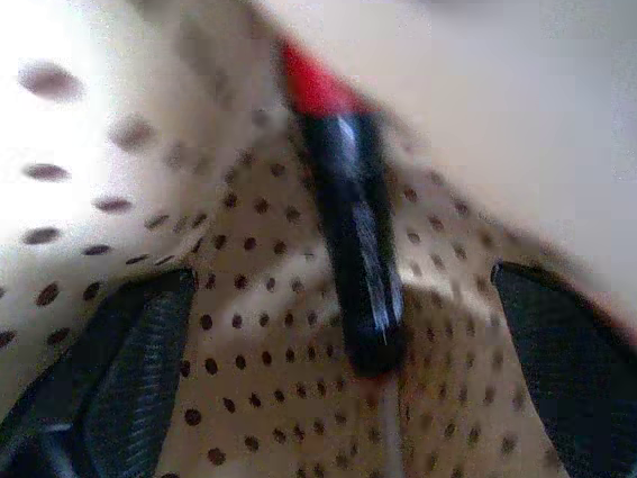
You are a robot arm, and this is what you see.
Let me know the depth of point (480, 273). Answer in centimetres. 12.2 centimetres
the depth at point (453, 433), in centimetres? 11.8 centimetres
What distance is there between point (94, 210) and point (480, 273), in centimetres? 9.6 centimetres
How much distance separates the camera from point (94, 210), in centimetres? 7.2 centimetres
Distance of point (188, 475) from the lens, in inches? 3.8 inches
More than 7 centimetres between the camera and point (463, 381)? Yes
